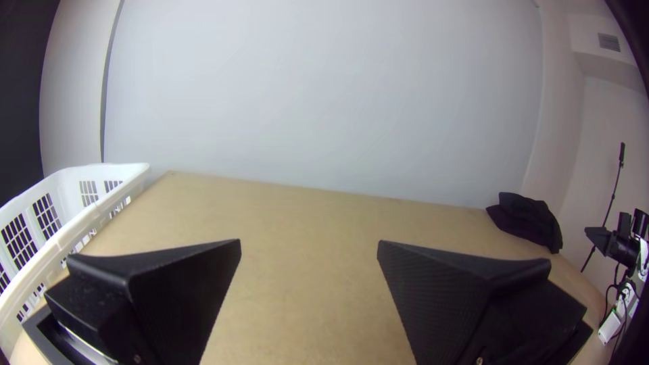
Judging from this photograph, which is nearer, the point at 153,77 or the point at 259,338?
the point at 259,338

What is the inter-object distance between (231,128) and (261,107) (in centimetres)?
10.7

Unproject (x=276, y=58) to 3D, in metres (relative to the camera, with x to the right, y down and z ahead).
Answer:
(-0.088, -0.352, 0.567)

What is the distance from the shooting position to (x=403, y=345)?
192 millimetres

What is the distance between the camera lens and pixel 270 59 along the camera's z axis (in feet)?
1.860

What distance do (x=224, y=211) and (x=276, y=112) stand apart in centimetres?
34.4

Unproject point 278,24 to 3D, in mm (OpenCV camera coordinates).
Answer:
(-81, -450, 531)

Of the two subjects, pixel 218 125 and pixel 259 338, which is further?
pixel 218 125

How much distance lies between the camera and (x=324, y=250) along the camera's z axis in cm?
34.5

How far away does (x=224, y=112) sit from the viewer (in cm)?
60.7

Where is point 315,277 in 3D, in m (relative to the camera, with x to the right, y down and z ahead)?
(0.009, 0.116, 0.284)

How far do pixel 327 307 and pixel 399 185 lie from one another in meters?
0.568

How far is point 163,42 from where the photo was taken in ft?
1.667

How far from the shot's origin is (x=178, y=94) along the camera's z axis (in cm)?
57.3

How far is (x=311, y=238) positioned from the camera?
14.55 inches

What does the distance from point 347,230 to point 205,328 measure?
0.360 meters

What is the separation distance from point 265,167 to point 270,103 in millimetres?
186

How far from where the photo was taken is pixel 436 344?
0.055 metres

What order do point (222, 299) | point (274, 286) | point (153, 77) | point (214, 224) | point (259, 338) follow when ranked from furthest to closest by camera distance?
point (153, 77), point (214, 224), point (274, 286), point (259, 338), point (222, 299)

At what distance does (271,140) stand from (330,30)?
363 mm

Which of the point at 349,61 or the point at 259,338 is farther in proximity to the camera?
the point at 349,61

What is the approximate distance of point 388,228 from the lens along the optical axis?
447 millimetres

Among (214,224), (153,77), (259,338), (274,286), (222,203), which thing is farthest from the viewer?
(153,77)
